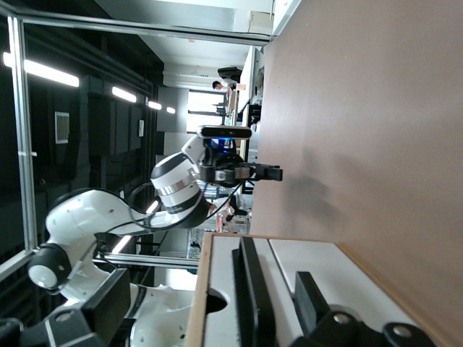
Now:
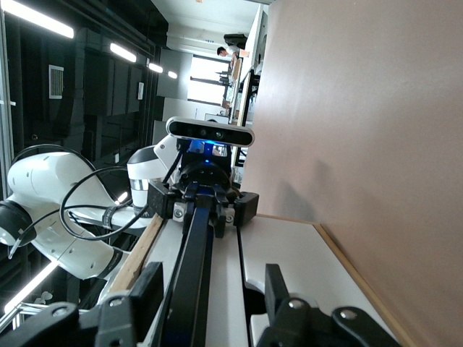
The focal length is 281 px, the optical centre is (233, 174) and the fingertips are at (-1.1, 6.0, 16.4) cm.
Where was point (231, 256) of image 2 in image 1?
[272, 268]
